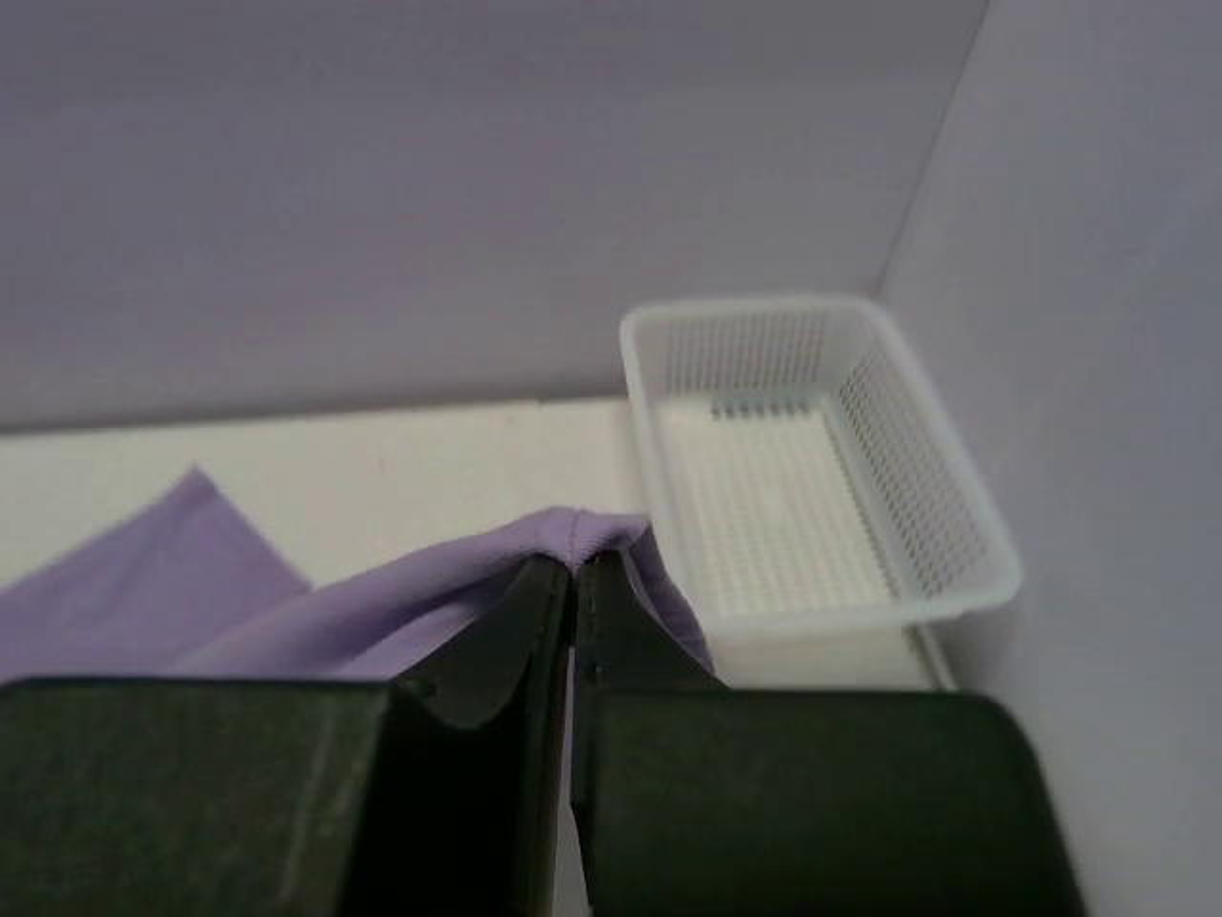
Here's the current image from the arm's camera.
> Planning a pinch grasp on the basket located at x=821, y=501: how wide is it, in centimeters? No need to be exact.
~26 cm.
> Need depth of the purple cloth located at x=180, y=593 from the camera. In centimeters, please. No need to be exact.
~64 cm.
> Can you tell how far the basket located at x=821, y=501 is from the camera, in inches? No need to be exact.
~28 in.
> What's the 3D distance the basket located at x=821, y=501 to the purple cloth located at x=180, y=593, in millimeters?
~578 mm.
